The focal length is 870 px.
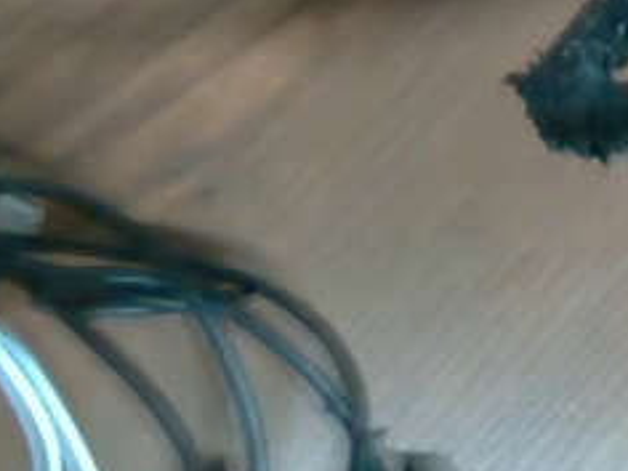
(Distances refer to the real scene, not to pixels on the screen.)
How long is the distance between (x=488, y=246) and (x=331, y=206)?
0.162ft

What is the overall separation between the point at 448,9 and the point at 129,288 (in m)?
0.131

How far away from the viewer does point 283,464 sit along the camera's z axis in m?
0.243

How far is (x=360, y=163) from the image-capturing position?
0.260m

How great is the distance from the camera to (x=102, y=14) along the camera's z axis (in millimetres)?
253

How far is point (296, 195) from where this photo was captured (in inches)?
10.04

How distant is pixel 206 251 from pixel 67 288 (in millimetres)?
40

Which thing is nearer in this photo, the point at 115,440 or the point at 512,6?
the point at 115,440

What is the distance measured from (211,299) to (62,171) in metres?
0.056

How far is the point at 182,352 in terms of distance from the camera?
24.3 centimetres

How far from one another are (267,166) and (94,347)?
71mm

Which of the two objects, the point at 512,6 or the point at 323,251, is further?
the point at 512,6

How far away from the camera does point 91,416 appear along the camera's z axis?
237mm

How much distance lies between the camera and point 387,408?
0.250 metres

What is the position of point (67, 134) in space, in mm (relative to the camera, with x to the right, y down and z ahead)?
(-70, -29, 247)

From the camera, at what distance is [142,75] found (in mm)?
253

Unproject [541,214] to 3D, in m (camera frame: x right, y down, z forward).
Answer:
(0.070, -0.007, 0.267)

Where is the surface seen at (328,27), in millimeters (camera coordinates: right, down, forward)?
(5, -64, 264)

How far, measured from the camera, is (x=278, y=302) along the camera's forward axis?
0.819ft

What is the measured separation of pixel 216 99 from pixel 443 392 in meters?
0.108
